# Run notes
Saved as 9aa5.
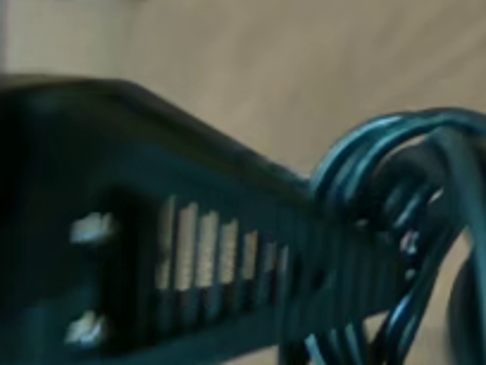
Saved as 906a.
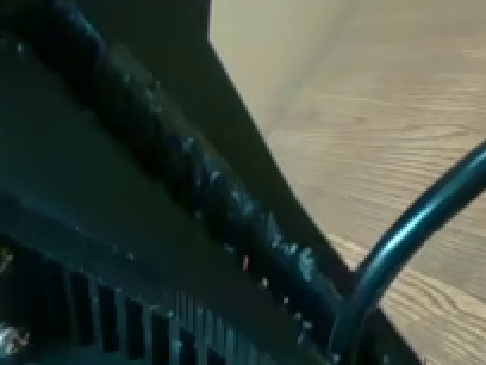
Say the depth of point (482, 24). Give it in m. 0.703
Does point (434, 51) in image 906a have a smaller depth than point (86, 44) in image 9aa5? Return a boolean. true
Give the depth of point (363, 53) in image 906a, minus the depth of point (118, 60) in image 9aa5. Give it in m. -0.217
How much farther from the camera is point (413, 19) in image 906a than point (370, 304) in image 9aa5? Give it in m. 0.679
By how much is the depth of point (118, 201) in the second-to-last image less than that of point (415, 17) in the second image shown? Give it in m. 0.683
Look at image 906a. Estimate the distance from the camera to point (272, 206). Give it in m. 0.117
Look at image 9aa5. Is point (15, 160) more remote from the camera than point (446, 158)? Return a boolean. true
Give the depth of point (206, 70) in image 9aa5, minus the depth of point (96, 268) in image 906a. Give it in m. 0.676
